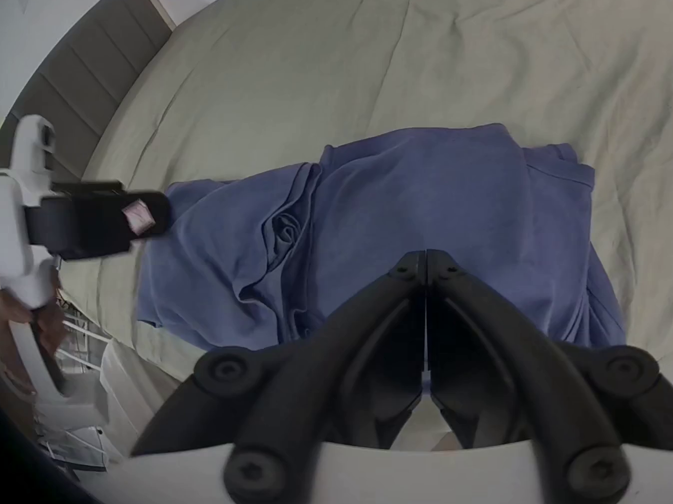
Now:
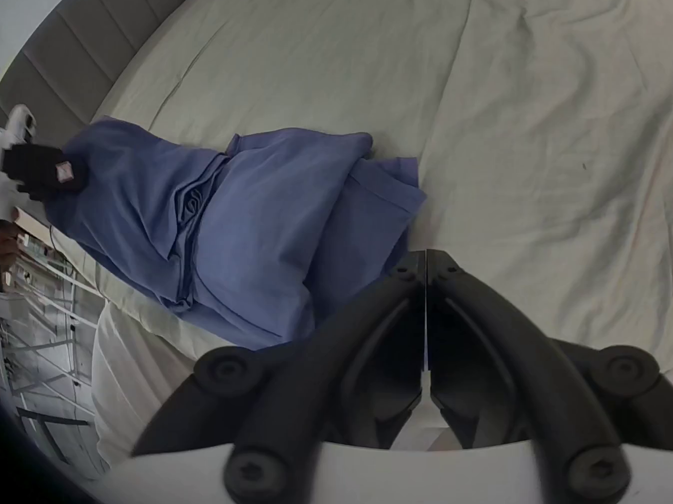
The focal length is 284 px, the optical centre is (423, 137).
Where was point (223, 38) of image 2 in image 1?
[190, 84]
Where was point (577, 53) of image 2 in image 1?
[511, 46]
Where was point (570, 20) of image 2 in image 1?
[505, 15]
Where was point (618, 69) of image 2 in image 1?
[556, 54]
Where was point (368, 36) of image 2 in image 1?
[312, 65]
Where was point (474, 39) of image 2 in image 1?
[406, 51]
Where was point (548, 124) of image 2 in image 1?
[477, 122]
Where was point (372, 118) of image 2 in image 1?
[312, 142]
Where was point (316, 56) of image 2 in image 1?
[267, 91]
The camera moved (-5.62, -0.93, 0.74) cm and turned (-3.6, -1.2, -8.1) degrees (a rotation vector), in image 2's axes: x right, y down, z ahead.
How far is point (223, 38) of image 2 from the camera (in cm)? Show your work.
In image 1: (190, 84)
Lens distortion: too large to triangulate
Depth ≈ 42.8 cm
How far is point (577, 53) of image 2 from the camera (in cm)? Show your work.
In image 1: (511, 46)
Lens distortion: too large to triangulate
Depth ≈ 28.5 cm
